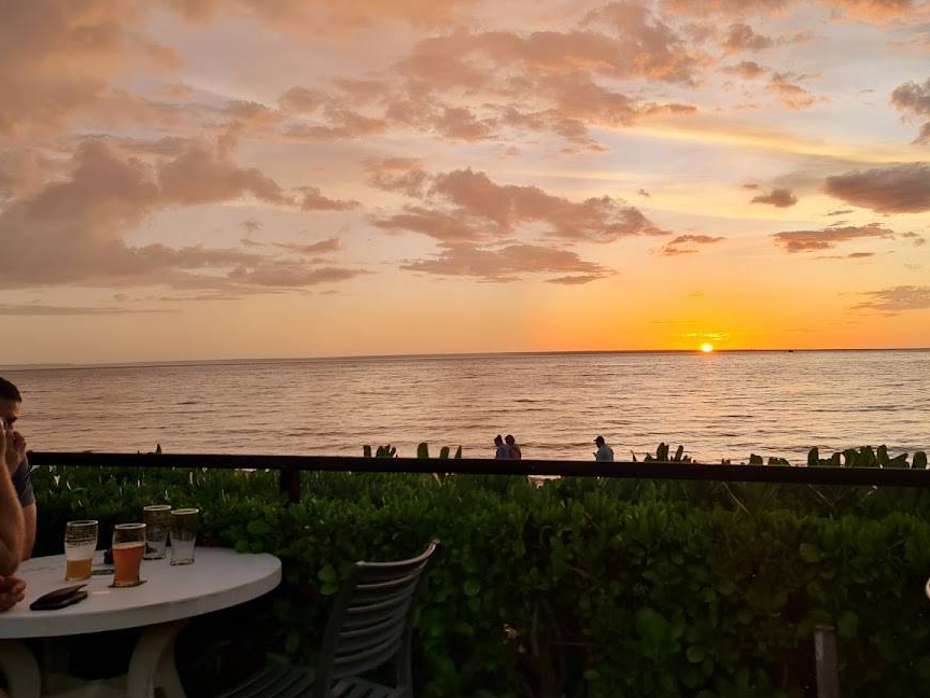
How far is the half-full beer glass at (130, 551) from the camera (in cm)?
337.5
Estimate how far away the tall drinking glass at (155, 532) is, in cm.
387.9
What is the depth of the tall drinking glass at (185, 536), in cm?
373.0
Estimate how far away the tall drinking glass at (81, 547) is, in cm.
347.1
